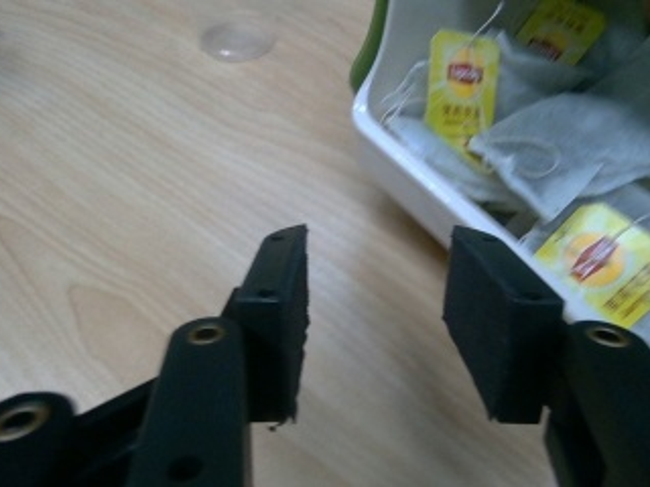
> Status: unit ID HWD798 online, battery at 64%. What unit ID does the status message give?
The unit ID is HWD798.
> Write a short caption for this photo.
A black gripper reaches over a wooden surface beside a white container of tea bags.
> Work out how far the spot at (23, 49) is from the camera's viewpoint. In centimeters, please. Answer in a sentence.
The camera is separated from the spot at (23, 49) by 28.0 centimetres.
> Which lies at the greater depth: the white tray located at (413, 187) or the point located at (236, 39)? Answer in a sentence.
Comparing the point located at (236, 39) and the white tray located at (413, 187), the more distant object is the point located at (236, 39).
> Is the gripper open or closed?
The gripper is open, with a gap between its two fingers.
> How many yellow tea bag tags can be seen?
Three yellow tags
